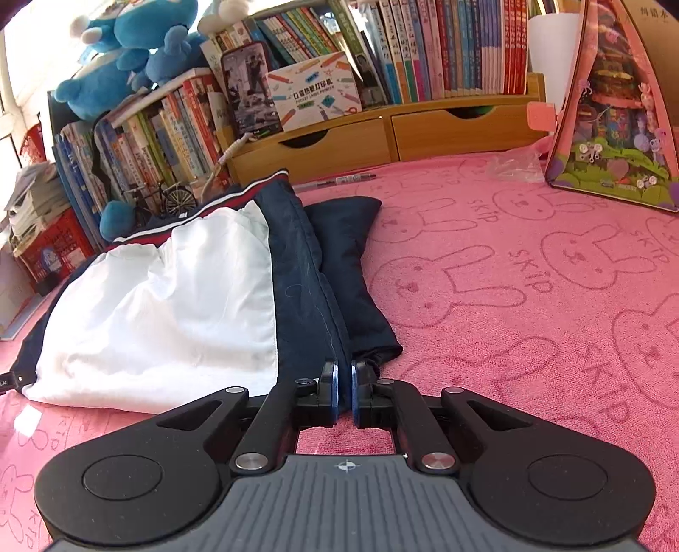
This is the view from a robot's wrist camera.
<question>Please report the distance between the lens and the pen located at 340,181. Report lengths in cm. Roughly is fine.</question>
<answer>approx. 42cm</answer>
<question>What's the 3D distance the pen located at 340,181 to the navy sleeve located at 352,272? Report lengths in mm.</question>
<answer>approx. 255mm</answer>
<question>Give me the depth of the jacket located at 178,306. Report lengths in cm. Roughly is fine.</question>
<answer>approx. 22cm</answer>
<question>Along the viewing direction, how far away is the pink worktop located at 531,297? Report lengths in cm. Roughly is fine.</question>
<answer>approx. 19cm</answer>
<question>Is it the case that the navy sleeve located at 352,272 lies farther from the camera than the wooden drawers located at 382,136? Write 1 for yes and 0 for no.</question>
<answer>0</answer>
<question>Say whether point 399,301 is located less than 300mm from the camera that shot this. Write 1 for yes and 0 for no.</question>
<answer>1</answer>
